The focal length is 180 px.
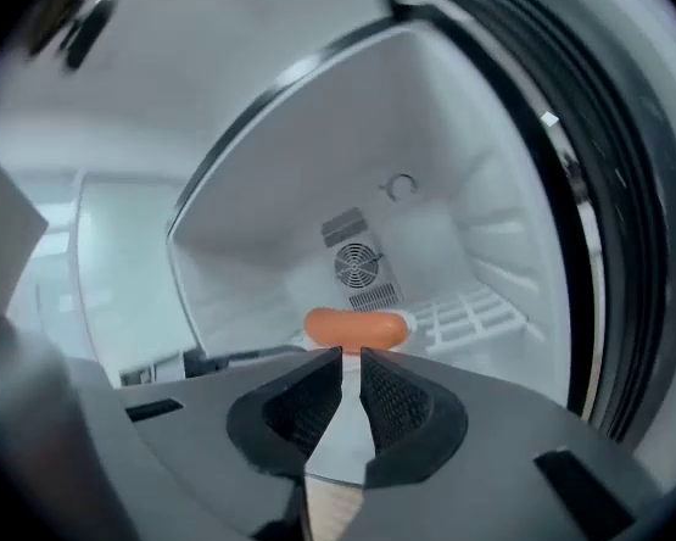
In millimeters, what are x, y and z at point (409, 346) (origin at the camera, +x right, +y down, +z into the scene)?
(64, 69, 153)

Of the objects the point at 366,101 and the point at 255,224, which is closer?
the point at 366,101

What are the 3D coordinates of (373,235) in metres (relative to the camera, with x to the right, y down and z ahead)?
(0.060, -0.059, 0.304)

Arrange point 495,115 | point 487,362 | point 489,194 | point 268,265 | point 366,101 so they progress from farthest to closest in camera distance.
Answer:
point 268,265
point 487,362
point 366,101
point 489,194
point 495,115

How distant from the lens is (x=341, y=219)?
32.5 centimetres

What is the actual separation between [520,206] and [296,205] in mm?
304

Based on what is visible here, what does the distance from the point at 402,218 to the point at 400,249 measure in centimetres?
5.0

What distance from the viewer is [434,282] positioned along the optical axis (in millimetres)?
269

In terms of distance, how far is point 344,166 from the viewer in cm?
23.6

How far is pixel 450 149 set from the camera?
124 mm

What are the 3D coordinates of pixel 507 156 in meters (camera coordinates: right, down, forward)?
(0.086, -0.057, 0.062)

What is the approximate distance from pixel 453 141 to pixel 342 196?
22.3cm

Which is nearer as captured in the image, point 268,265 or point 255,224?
point 255,224

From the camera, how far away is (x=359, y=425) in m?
0.26

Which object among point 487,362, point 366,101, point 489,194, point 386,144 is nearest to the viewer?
point 489,194

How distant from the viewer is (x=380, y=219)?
294mm

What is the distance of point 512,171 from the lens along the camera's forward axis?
63 millimetres

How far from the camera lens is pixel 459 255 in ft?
0.80

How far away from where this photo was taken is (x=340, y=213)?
32.4 centimetres

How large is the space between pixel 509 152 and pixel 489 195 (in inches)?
1.59

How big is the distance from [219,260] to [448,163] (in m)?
0.35

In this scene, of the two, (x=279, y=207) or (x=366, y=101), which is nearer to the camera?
(x=366, y=101)

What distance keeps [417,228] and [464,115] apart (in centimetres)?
20.2
